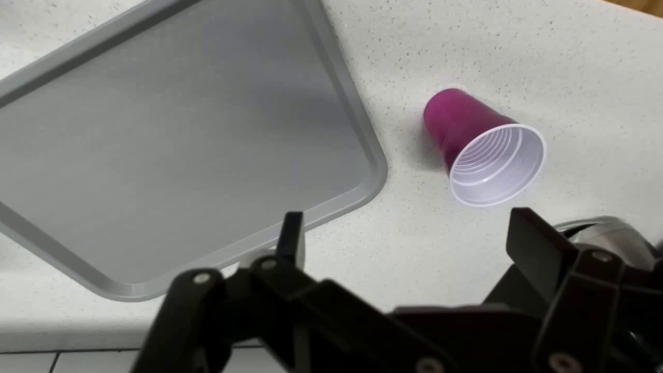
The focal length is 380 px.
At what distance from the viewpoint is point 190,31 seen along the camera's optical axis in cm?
34.1

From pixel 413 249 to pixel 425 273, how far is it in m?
0.07

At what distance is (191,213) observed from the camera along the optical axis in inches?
18.32

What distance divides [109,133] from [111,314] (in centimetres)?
30.8

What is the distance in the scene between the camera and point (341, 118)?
1.376 ft

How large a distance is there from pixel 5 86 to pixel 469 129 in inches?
15.98

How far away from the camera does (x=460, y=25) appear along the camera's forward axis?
1.243ft

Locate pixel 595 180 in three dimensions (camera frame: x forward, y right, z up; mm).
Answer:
(551, 385, 9)

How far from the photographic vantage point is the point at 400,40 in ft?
1.24

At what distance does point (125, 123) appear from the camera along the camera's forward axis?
0.38m

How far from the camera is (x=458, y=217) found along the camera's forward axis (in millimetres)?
553

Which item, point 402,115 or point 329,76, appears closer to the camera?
point 329,76

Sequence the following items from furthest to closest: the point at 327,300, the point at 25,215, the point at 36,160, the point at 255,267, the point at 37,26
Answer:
the point at 25,215 → the point at 36,160 → the point at 37,26 → the point at 255,267 → the point at 327,300

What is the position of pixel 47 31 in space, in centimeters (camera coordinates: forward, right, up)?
(32.6, -24.3, 13.2)

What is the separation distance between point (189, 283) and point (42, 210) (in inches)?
16.98

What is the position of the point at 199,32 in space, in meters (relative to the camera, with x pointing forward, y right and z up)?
(0.342, -0.119, 0.139)

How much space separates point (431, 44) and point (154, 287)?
467mm

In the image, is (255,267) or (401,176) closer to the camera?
(255,267)

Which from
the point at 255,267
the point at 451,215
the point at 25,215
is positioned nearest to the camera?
the point at 255,267

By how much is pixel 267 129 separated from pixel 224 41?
0.10 metres

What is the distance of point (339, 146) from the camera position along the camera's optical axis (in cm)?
44.1

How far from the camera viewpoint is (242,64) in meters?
0.37
